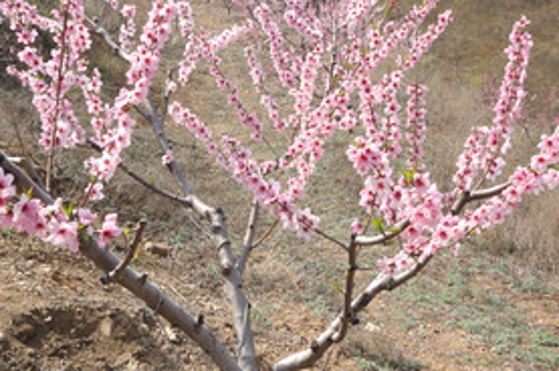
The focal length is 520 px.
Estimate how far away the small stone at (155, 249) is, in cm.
527.0
